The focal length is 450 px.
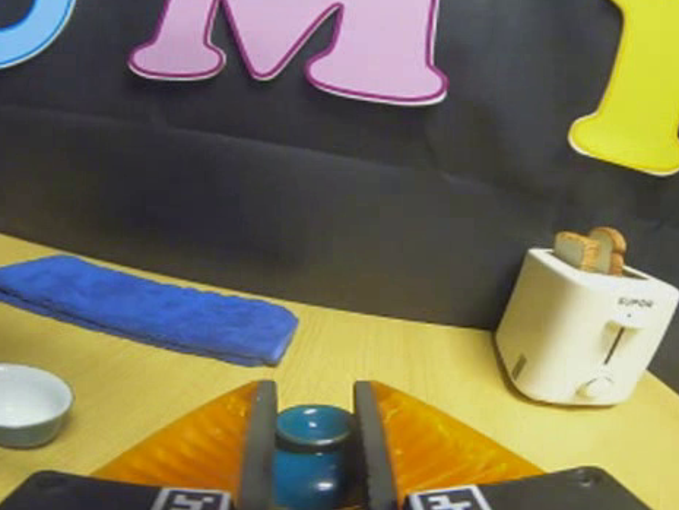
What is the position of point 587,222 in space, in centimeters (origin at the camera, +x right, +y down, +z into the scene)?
(32.3, -4.4, 50.3)

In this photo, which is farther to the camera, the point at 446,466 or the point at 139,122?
the point at 139,122

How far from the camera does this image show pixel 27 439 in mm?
187

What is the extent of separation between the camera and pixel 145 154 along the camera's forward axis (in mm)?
507

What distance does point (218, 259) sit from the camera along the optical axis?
0.556m

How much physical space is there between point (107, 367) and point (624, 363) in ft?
1.599

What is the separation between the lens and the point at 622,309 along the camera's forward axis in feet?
1.132

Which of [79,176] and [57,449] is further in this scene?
[79,176]

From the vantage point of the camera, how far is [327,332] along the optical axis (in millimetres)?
494

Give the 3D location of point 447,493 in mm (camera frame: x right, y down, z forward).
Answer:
(22, 52, 71)

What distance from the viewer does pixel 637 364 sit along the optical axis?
365 millimetres

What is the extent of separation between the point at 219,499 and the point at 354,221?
0.469 meters

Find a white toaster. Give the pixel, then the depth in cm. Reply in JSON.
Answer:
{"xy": [584, 345], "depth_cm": 36.0}

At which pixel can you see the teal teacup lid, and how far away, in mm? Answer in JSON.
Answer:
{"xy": [311, 455], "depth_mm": 116}

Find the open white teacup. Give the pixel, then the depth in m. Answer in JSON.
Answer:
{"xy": [8, 404], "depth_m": 0.209}

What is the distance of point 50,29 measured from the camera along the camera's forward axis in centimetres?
44.1

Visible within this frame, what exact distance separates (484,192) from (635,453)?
1.243 feet

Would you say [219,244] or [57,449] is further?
[219,244]

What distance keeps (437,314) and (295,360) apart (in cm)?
22.9

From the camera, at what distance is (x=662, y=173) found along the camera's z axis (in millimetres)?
467

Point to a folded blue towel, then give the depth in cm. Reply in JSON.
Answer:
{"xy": [135, 307], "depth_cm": 42.5}
